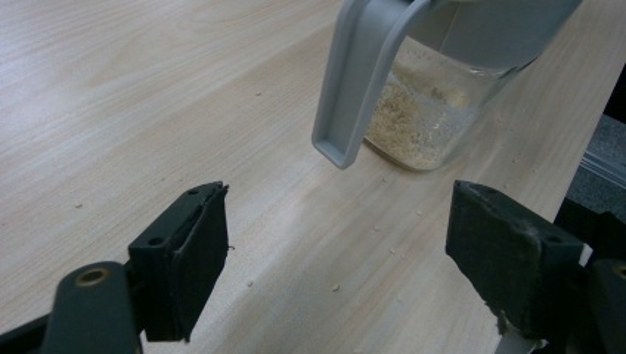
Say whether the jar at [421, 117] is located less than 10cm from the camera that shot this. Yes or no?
No.

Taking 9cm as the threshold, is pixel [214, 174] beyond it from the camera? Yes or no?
Yes.

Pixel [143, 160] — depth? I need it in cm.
16.1cm.

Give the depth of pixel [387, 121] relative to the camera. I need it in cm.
15.7cm.

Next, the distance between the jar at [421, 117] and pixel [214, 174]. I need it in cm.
10.3cm.

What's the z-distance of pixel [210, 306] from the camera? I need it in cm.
12.6cm.

